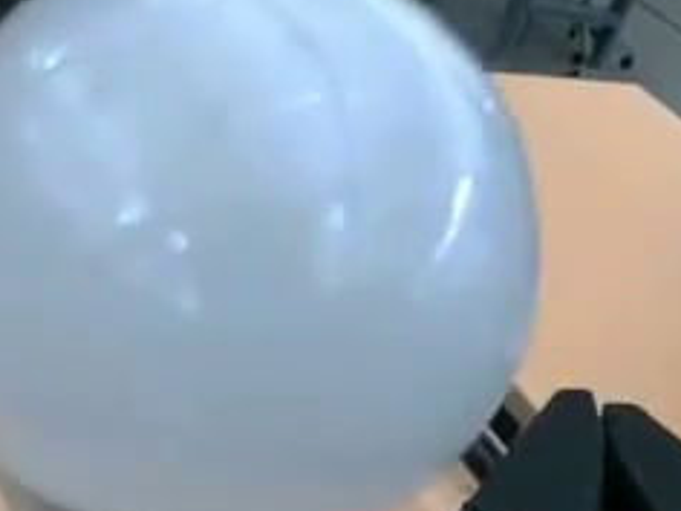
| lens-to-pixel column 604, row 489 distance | 8 centimeters |
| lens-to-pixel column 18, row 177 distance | 8 centimeters |
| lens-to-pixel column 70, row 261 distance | 8 centimeters |
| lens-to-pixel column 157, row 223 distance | 8 centimeters |
